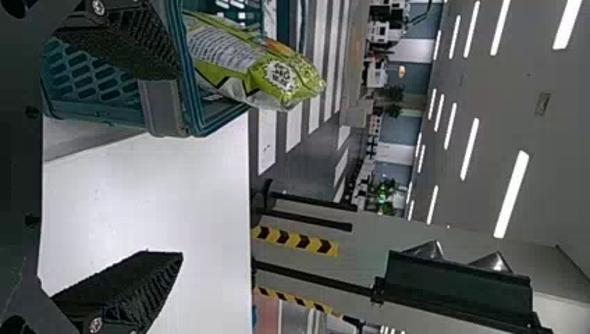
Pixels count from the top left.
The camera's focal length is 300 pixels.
For this photo, is the point at (259, 153) or the point at (171, 28) closer to the camera? the point at (171, 28)
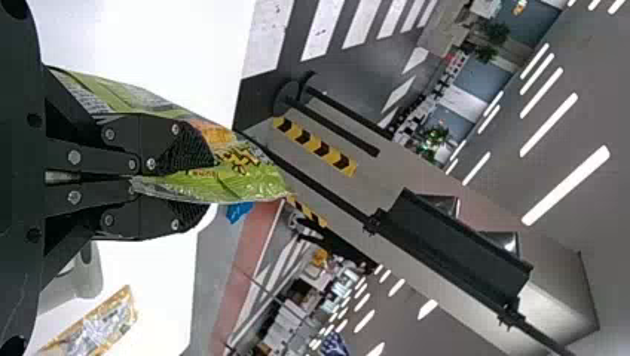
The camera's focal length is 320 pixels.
For this photo, is the point at (388, 192) or the point at (519, 245) closer to the camera? the point at (519, 245)
